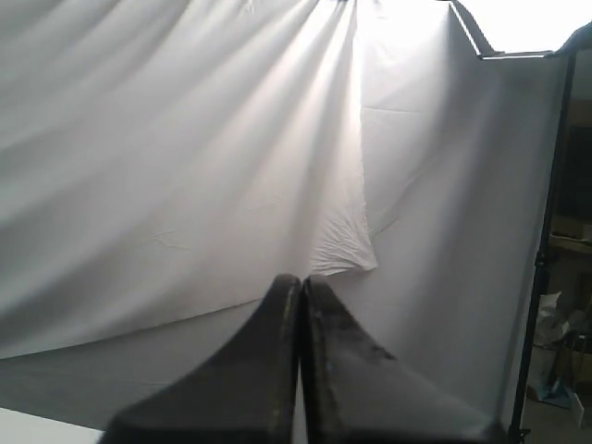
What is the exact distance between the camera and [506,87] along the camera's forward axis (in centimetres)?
114.4

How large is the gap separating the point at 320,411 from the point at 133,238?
1237 millimetres

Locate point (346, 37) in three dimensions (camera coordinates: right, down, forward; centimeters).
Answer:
(12.9, -42.1, 116.3)

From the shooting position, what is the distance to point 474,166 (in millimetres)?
1163

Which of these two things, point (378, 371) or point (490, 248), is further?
point (490, 248)

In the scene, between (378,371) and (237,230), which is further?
(237,230)

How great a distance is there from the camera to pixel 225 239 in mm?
1202

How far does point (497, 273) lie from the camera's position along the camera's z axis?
1.147 m

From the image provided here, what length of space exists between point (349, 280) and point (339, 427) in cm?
116.6

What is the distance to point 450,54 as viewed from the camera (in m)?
1.157

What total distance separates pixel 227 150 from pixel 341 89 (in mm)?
334

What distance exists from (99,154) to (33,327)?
51.0cm

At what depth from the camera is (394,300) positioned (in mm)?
1186

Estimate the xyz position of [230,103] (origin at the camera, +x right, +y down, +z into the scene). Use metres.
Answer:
(-0.168, -0.260, 1.183)

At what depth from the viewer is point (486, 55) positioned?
1042mm

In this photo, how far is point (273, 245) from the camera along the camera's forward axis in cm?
119.6
